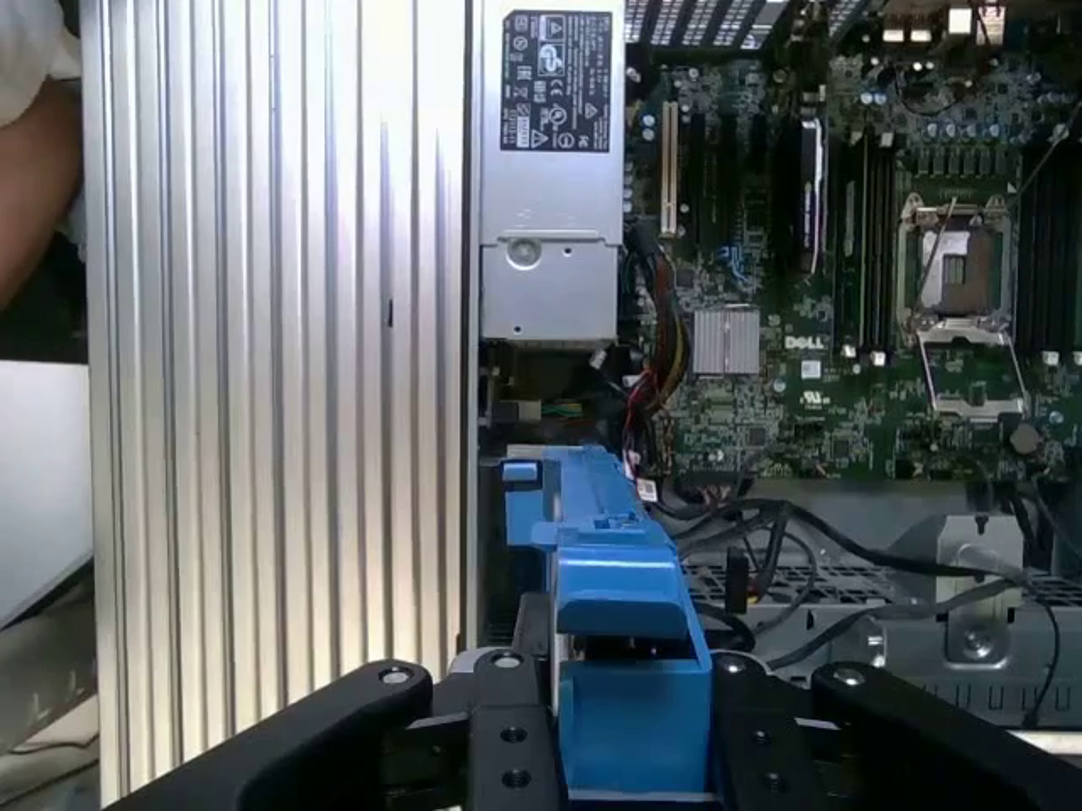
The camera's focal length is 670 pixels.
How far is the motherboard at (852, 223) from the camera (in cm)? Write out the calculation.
Physical span ≈ 28.2 cm
Edges: (851, 56), (856, 477)
Apparent span = sqrt((856 - 851)^2 + (477 - 56)^2) = 421 px
Distance from the camera = focal length * physical span / apparent span = 670 * 28.2 / 421 = 44.9 cm
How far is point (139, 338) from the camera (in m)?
0.477
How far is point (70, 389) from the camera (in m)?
0.537
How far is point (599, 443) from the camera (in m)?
0.404
